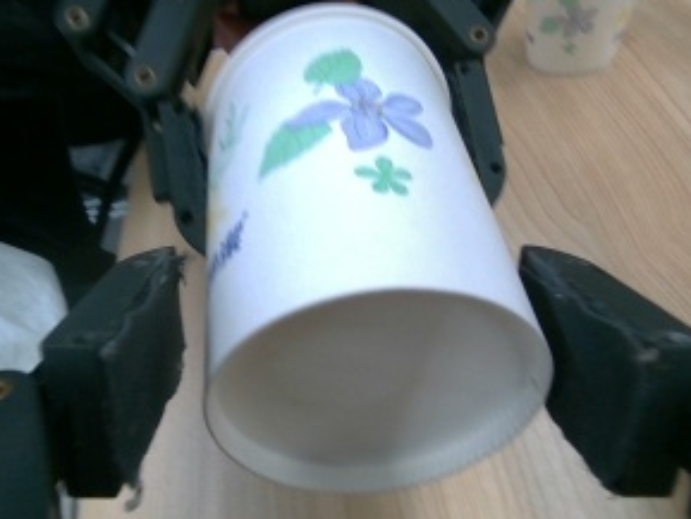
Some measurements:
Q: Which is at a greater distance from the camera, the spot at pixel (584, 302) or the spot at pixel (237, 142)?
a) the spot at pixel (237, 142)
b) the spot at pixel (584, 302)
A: a) the spot at pixel (237, 142)
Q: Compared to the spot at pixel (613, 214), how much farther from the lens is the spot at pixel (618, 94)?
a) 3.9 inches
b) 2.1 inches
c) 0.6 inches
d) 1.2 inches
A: b) 2.1 inches
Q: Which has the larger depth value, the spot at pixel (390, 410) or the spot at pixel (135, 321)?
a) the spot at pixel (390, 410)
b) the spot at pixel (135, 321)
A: a) the spot at pixel (390, 410)
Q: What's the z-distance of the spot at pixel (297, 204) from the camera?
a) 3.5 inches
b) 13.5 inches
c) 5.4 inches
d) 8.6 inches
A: a) 3.5 inches
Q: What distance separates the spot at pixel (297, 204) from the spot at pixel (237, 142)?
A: 1.1 inches.
